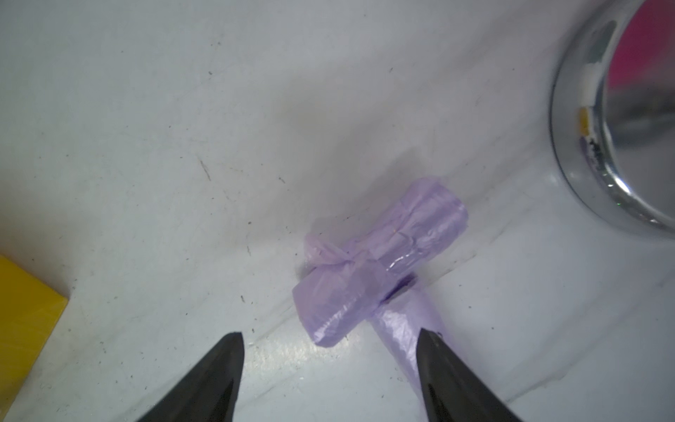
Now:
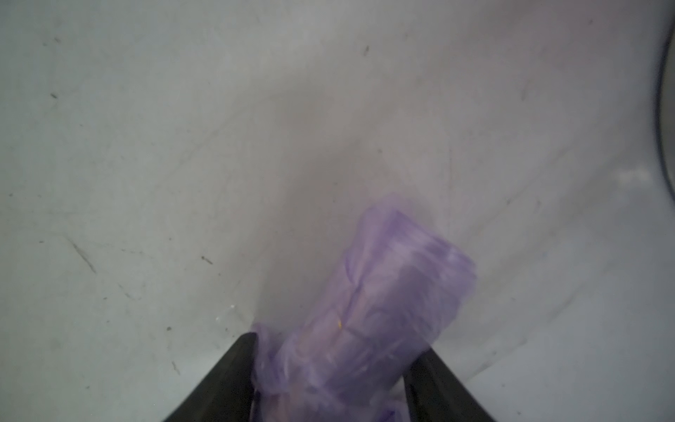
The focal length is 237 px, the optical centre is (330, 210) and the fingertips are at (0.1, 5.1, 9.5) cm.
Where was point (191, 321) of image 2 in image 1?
[265, 220]
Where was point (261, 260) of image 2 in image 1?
[315, 183]
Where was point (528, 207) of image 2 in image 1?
[478, 168]
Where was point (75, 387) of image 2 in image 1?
[178, 258]
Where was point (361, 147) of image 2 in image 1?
[383, 121]
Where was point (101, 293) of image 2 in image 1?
[211, 194]
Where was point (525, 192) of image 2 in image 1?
[476, 159]
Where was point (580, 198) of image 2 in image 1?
[507, 166]
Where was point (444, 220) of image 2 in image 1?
[429, 170]
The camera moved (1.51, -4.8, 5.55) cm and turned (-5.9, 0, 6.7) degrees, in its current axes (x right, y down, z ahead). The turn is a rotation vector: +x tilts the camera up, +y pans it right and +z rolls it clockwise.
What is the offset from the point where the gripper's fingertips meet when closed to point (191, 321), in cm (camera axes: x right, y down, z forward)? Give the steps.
Same point in image 1: (265, 220)
Lens distortion: small
Corrected for the turn = (265, 220) rotated by (5.9, 0, -6.7) degrees = (265, 203)
Disparity in y = 203 − 321 = -118 px
Pixels from centre = 203 − 210 = -7 px
Depth = (focal length × move down − pixels from centre × move ahead) ÷ disparity = (237 × (-4.8) − (-7) × 5.55) ÷ (-118) = (-1137.6 − (-38.85)) ÷ (-118) = -1098.75 ÷ (-118) = 9.3 cm
Right of the camera ≈ -5.5 cm
Down from the camera ≈ 4.1 cm
From the fingertips = (right, down, depth) − fingertips = (-5.5, 4.1, 9.3) − (0.1, 5.1, 9.5) = (-5.6, -1.0, -0.2) cm
Would the fingertips close on that exact spot? no
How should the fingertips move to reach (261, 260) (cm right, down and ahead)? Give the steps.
Same point in image 1: (315, 183)
Lens distortion: small
Corrected for the turn = (315, 183) rotated by (5.9, 0, -6.7) degrees = (310, 160)
Disparity in y = 160 − 260 = -100 px
Pixels from centre = 160 − 210 = -50 px
Depth = (focal length × move down − pixels from centre × move ahead) ÷ disparity = (237 × (-4.8) − (-50) × 5.55) ÷ (-100) = (-1137.6 − (-277.5)) ÷ (-100) = -860.1 ÷ (-100) = 8.6 cm
Right of the camera = (x − centre x) × depth ÷ focal length = (261 − 330) × 8.6 ÷ 237 = -2.5 cm
Down from the camera = (y − centre y) × depth ÷ focal length = (260 − 210) × 8.6 ÷ 237 = 1.8 cm
From the fingertips = (right, down, depth) − fingertips = (-2.5, 1.8, 8.6) − (0.1, 5.1, 9.5) = (-2.6, -3.3, -0.9) cm
Would the fingertips close on that exact spot? no
